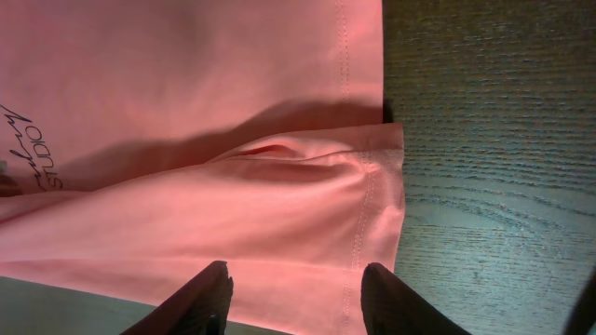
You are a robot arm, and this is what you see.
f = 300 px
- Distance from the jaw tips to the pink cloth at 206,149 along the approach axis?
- 8.2 cm.
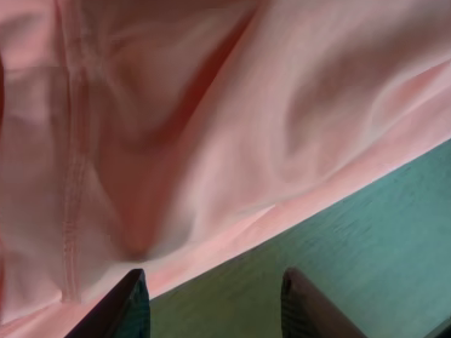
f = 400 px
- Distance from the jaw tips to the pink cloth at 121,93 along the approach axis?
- 4.1 cm.
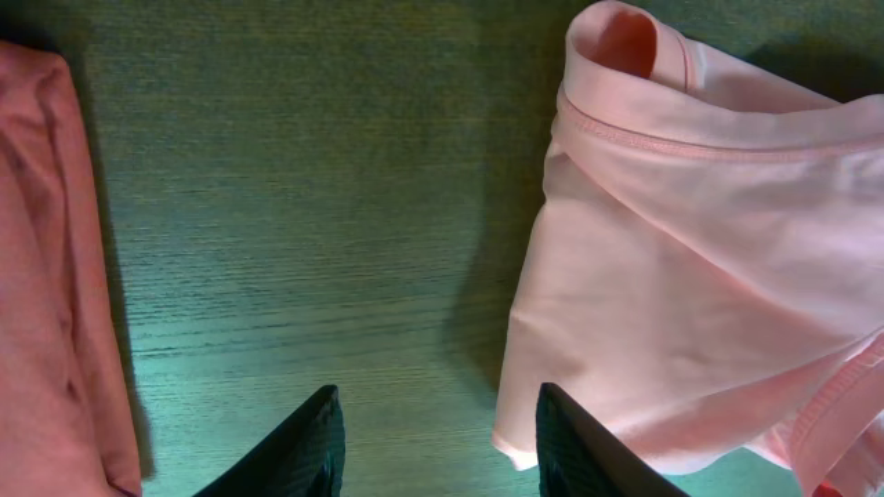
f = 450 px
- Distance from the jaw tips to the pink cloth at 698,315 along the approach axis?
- 7.5 cm.
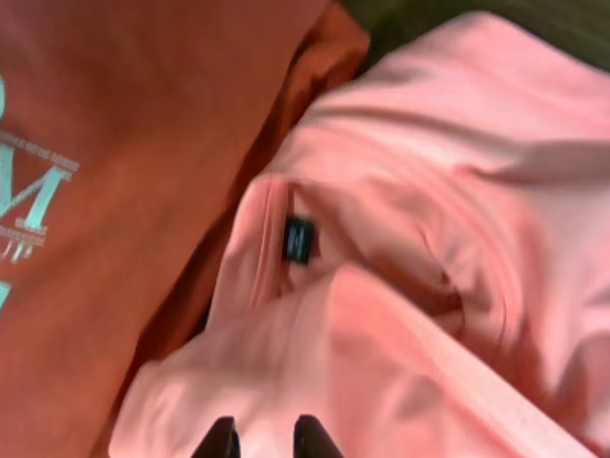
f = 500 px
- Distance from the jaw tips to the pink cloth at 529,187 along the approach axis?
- 9.2 cm.
